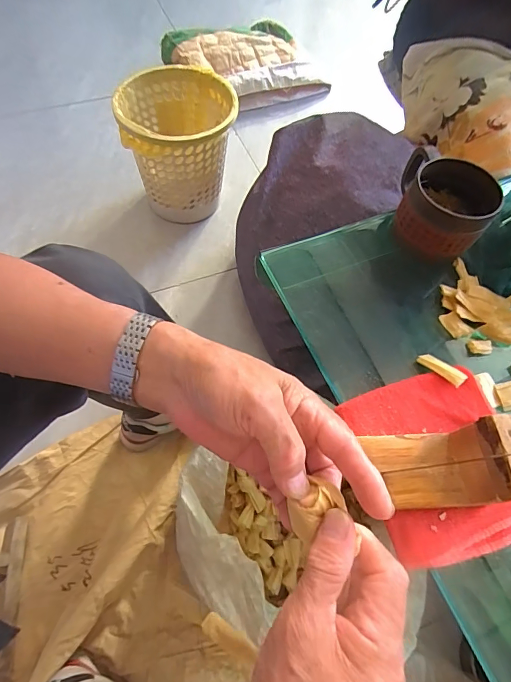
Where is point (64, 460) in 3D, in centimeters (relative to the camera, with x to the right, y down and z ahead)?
(-35.4, 21.9, 71.4)

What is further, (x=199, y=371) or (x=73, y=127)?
(x=73, y=127)

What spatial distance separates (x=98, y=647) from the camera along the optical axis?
60.8cm

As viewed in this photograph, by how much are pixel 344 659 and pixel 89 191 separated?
3.939 feet

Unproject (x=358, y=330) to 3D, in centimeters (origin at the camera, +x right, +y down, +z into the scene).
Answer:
(12.4, -1.4, 47.7)

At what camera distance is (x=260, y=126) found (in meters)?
1.27

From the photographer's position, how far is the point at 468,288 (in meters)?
0.46

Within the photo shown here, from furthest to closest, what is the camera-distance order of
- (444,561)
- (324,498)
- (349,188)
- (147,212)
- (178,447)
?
(147,212)
(178,447)
(349,188)
(444,561)
(324,498)

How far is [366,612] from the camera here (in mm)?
213

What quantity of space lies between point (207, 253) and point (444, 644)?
893 mm

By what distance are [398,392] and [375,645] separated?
232 millimetres

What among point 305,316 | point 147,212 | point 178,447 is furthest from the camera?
point 147,212

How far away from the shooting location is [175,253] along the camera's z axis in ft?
3.17

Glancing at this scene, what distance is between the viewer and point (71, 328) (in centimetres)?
27.0

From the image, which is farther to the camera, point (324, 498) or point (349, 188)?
point (349, 188)

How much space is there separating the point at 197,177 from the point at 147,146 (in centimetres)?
13.7

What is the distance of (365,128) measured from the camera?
0.72m

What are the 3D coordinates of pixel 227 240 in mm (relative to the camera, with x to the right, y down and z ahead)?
(-72, -259, 991)

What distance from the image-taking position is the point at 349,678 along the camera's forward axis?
19.6 centimetres

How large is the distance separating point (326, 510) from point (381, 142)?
65.1 cm

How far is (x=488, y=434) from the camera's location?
0.31 m

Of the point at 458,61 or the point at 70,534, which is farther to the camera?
the point at 458,61

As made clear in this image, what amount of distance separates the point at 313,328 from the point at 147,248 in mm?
721
